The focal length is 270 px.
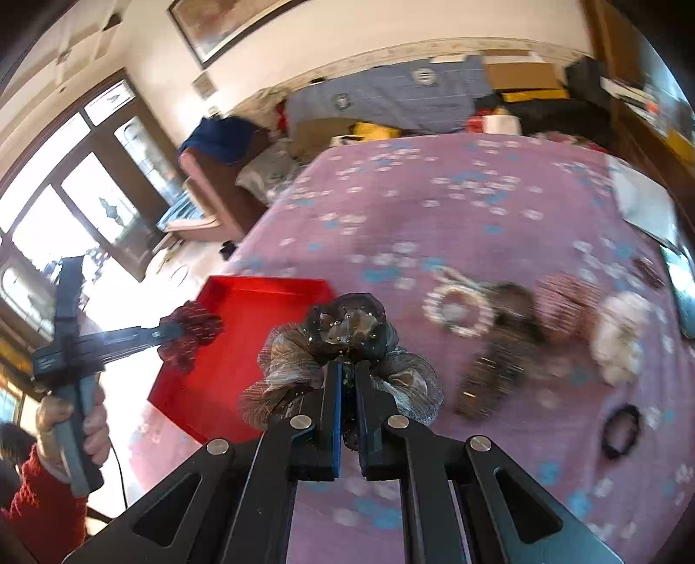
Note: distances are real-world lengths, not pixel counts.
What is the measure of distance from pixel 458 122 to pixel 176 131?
11.009 ft

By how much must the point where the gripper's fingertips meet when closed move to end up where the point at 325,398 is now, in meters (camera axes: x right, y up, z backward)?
(-0.007, 0.001, 0.040)

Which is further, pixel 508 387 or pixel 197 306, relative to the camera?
pixel 197 306

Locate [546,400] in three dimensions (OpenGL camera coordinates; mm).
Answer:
(187, -93, -179)

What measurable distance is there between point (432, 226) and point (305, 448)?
35.1 centimetres

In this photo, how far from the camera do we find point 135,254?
2.623 metres

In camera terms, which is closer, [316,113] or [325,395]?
[325,395]

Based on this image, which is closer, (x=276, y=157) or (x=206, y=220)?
(x=276, y=157)

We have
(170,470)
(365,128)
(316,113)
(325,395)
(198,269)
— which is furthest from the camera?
(198,269)

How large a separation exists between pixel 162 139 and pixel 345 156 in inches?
139.35

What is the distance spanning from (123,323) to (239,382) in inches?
123.51

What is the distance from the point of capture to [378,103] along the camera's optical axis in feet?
4.156

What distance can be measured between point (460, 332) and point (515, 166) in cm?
36.0

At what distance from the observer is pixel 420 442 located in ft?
0.216

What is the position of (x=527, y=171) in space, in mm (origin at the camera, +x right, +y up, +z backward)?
(331, 231, -354)

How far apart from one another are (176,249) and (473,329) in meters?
3.315

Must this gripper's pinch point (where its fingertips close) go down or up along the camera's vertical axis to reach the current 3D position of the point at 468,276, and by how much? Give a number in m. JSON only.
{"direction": "up", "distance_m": 0.063}

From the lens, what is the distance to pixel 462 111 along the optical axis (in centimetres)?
106.0

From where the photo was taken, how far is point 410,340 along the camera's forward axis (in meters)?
0.271

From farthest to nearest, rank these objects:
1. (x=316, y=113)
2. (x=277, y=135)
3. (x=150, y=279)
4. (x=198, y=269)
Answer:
(x=150, y=279) → (x=198, y=269) → (x=277, y=135) → (x=316, y=113)

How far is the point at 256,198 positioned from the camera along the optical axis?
175.6 centimetres

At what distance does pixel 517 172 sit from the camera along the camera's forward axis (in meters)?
0.361

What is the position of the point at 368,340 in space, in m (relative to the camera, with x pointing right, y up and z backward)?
(0.011, -0.019, -0.118)

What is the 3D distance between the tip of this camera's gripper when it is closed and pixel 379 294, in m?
0.200

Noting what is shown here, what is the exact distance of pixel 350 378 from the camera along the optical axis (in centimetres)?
11.0

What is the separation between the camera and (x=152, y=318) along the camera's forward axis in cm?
205.0

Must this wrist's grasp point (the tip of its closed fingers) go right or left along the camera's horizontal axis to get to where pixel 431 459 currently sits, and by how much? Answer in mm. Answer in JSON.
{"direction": "right", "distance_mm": 22}
